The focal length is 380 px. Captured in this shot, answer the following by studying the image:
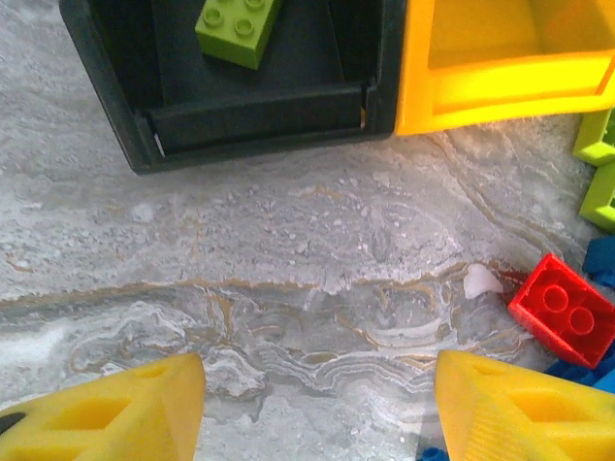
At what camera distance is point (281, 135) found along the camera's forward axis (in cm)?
17.1

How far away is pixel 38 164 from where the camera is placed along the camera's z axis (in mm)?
194

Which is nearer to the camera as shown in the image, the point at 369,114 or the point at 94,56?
the point at 94,56

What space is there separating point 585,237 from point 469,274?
72 millimetres

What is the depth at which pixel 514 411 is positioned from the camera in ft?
0.20

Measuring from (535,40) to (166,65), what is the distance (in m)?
0.21

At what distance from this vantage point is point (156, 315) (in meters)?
0.19

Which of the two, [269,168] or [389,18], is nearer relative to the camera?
[389,18]

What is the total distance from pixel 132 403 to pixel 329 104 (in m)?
0.14

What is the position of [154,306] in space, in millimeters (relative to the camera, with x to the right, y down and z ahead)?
(-75, 37, 188)

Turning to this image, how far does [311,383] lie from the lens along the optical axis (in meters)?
0.19

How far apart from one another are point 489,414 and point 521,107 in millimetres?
165

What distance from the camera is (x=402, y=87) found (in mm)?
164

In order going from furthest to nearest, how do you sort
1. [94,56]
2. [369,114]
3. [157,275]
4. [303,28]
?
[303,28] > [157,275] > [369,114] > [94,56]

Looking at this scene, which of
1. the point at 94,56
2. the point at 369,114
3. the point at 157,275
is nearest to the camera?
the point at 94,56

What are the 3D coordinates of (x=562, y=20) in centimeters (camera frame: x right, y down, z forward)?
(13.9, -11.5, 20.4)

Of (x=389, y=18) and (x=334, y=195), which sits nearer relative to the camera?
(x=389, y=18)

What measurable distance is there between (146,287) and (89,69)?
10.1cm

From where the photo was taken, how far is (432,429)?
188mm

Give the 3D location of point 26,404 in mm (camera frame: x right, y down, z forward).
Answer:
(-50, 31, 68)

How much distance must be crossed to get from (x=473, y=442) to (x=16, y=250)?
0.694 feet

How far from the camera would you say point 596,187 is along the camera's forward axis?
8.02 inches

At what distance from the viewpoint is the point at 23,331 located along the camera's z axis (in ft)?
0.60
